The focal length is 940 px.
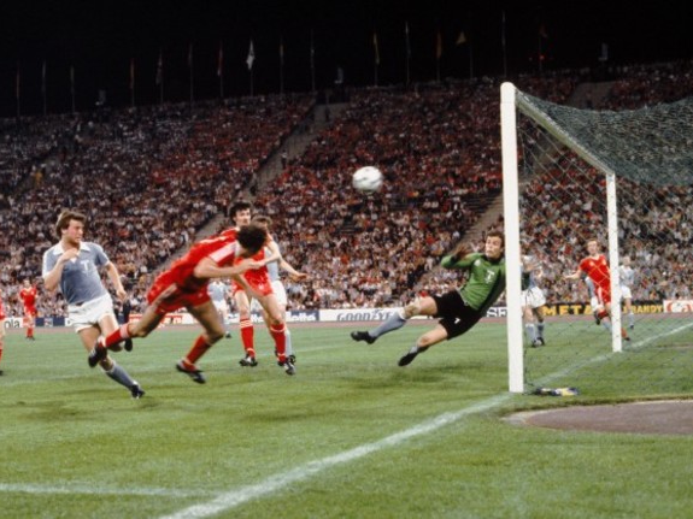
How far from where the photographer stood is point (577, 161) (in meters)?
30.7

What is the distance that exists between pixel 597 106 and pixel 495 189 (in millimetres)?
9688

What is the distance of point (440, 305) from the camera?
11.5 meters

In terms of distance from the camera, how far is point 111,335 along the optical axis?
981cm

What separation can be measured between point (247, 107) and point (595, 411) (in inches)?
1890

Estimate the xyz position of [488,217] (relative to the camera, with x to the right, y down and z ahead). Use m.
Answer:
(5.94, -1.76, 39.23)

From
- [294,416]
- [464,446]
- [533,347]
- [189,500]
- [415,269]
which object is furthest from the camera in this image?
[415,269]

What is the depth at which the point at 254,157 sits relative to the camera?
48.9m

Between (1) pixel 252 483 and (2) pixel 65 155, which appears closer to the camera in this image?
(1) pixel 252 483

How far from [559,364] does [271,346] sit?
820 cm

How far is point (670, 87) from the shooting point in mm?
44189

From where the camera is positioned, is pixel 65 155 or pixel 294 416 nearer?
pixel 294 416

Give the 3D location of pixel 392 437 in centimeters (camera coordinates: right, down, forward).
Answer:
(35, 136, 713)

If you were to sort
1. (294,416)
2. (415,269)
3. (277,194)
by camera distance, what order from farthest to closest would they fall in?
(277,194) > (415,269) > (294,416)

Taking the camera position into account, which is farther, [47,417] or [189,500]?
[47,417]

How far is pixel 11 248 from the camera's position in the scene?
4565 centimetres

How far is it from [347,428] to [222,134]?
150 ft

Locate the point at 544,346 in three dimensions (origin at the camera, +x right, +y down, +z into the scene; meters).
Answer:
(3.66, 1.61, 17.39)

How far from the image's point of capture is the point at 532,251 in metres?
32.1

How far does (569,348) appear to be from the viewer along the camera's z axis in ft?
54.9

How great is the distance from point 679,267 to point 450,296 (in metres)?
18.8

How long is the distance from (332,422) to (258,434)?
0.82 meters

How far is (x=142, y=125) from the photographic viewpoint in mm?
55468
